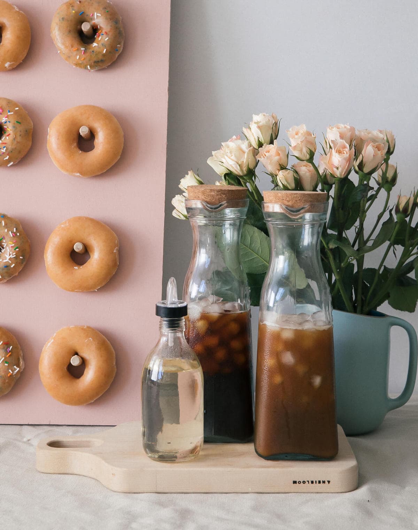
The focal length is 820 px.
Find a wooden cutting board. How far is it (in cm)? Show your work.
Location: (195, 474)
Edge pixels: (36, 455), (356, 477)
Apparent span = sqrt((356 - 36)**2 + (477 - 455)**2) = 321 px
Real span ~ 32.6 cm
Distance from the camera = focal length * real span / apparent span = 820 * 32.6 / 321 = 83.3 cm
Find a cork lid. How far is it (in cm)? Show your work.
Location: (295, 198)
Edge pixels: (264, 197), (327, 198)
Apparent span = sqrt((327 - 264)**2 + (198 - 197)**2) = 63 px
Real span ~ 6.3 cm
Distance from the camera = focal length * real span / apparent span = 820 * 6.3 / 63 = 82.0 cm
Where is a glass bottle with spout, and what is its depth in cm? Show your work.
Location: (294, 335)
Edge pixels: (294, 193), (296, 458)
Apparent span = sqrt((296 - 294)**2 + (458 - 193)**2) = 265 px
Real span ~ 26.9 cm
Distance from the camera = focal length * real span / apparent span = 820 * 26.9 / 265 = 83.2 cm
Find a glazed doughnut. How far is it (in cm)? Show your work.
Location: (88, 355)
Edge pixels: (61, 402), (92, 328)
Apparent span = sqrt((92 - 61)**2 + (402 - 328)**2) = 80 px
Real span ~ 9.9 cm
Distance from the camera = focal length * real span / apparent span = 820 * 9.9 / 80 = 101.5 cm
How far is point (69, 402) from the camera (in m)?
1.005
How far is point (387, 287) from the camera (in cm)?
96.9
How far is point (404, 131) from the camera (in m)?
1.099
